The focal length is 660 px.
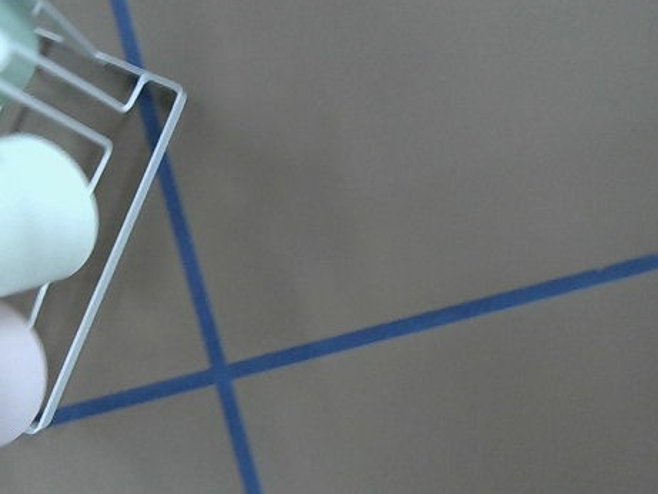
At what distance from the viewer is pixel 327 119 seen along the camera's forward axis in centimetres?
40.4

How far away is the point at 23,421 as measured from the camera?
1.003 feet

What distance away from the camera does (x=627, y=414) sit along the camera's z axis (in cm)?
39.4

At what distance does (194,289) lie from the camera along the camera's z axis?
0.40 meters

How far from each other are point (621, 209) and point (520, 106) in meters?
0.09

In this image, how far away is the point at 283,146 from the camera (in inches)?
15.86

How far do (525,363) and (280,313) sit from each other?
14.7cm

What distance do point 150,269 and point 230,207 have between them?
61 millimetres

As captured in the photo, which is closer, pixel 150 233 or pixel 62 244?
pixel 62 244

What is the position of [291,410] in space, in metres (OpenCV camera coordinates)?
(-0.022, 0.097, 0.395)

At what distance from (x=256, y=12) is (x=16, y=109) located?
16.1 centimetres

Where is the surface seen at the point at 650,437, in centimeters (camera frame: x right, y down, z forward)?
(18.5, 11.0, 39.3)

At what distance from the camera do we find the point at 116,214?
400 mm

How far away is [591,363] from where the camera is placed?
396 mm

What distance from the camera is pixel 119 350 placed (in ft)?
1.30

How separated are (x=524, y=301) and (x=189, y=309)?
200 mm

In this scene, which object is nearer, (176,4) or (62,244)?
(62,244)

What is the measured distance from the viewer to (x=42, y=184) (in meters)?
0.28

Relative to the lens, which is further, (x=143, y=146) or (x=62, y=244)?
(x=143, y=146)

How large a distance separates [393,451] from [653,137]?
0.24 m

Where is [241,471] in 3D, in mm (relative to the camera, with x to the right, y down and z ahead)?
(-52, 133, 393)
